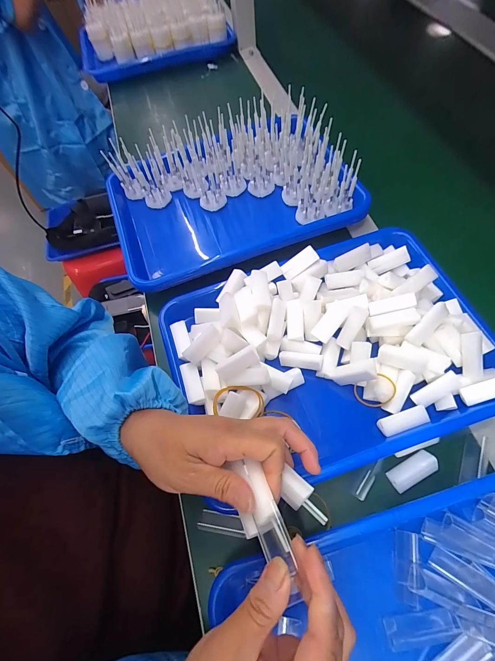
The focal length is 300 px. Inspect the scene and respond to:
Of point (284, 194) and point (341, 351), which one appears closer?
point (341, 351)

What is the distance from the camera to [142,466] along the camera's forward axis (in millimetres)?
208

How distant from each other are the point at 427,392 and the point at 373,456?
9.1 centimetres

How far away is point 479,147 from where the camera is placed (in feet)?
3.675

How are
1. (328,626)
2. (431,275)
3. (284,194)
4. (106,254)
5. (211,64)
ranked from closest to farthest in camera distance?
(328,626) → (431,275) → (284,194) → (211,64) → (106,254)

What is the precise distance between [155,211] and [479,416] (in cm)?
48.0

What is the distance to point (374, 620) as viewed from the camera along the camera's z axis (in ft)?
0.715

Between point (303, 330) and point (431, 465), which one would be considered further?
point (303, 330)

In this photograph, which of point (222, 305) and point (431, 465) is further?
point (222, 305)

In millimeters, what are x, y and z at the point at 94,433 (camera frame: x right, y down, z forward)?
(-115, 79, 219)

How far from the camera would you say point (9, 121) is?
33.91 inches

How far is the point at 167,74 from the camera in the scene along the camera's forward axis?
681 millimetres

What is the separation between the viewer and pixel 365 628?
216mm

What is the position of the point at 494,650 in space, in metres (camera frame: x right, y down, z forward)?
(0.183, 0.238, 0.195)

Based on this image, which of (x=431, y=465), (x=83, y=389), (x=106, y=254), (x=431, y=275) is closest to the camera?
(x=83, y=389)

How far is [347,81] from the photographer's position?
94.1 cm

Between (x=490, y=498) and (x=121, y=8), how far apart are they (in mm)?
986

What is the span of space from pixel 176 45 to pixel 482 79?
945mm

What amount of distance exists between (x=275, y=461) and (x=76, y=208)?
3.506ft

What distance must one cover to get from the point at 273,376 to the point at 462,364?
0.634 ft

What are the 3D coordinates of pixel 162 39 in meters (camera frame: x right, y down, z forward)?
(-0.161, -0.546, 0.638)

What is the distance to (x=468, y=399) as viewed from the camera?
0.289 m

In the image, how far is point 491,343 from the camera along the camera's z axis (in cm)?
29.9
